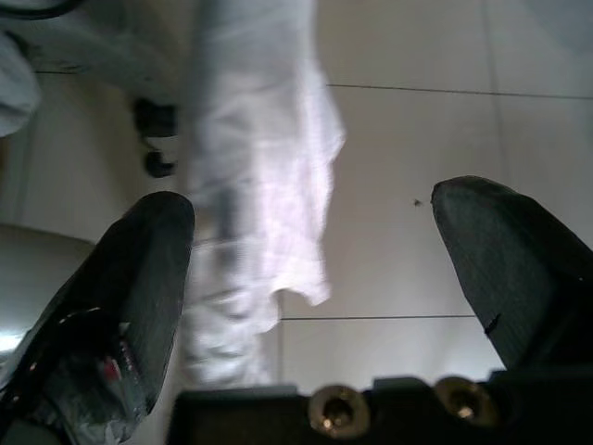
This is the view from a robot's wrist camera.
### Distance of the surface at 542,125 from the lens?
About 85.0 cm

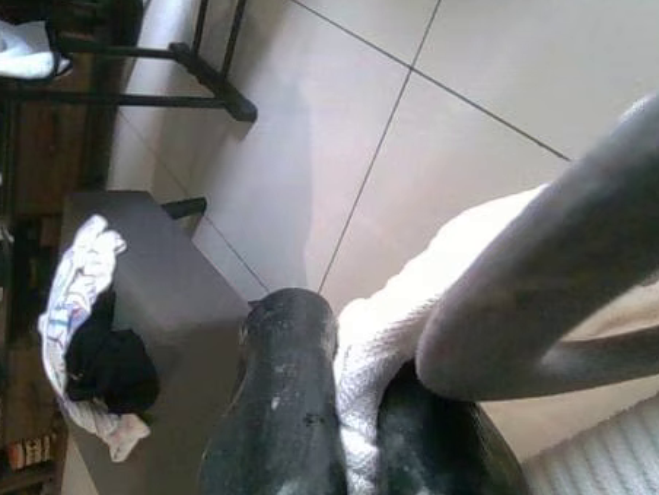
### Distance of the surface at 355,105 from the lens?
About 93.6 cm

